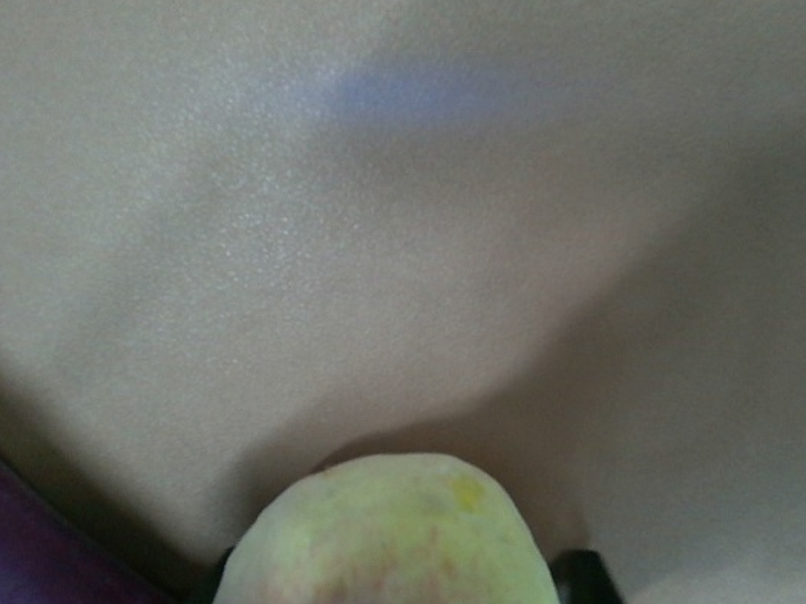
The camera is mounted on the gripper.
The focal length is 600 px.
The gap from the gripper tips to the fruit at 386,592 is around 6.1 centimeters.
